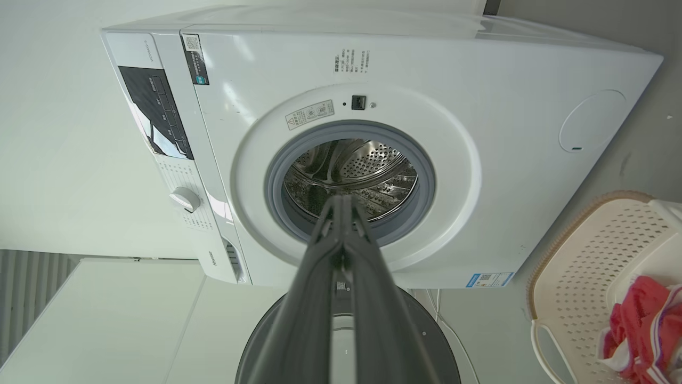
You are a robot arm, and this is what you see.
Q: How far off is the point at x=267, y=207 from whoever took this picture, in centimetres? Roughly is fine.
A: 56 centimetres
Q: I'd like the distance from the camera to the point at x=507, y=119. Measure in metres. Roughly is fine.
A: 0.42 metres
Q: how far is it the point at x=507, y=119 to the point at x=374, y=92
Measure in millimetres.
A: 222 millimetres
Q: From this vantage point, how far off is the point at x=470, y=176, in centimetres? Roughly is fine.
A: 51 centimetres
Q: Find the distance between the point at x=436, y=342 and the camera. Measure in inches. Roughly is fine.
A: 23 inches
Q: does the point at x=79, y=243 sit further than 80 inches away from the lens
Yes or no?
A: no
